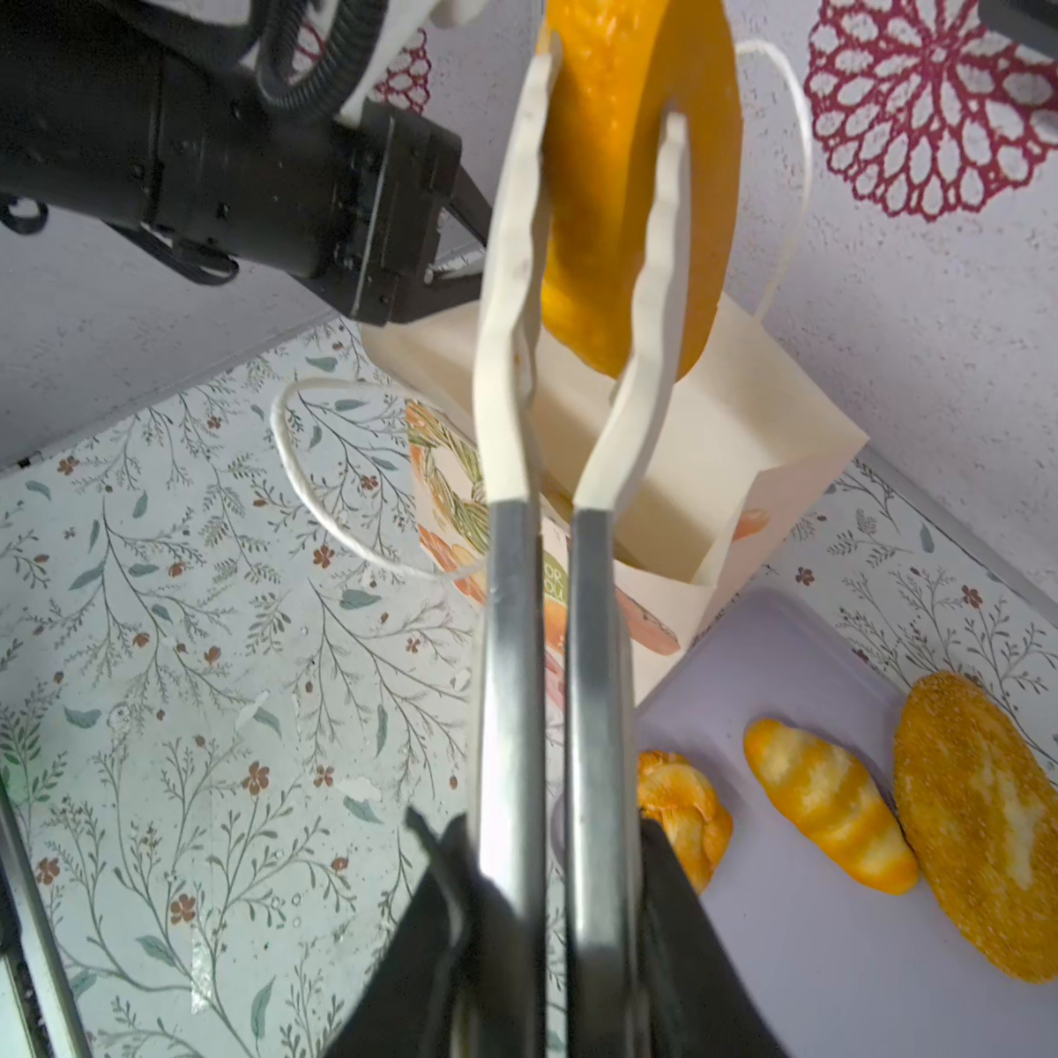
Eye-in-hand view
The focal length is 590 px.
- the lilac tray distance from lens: 0.378 metres
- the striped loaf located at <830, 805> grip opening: 0.060 metres
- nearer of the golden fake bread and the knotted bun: the golden fake bread
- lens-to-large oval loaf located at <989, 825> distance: 0.366 metres
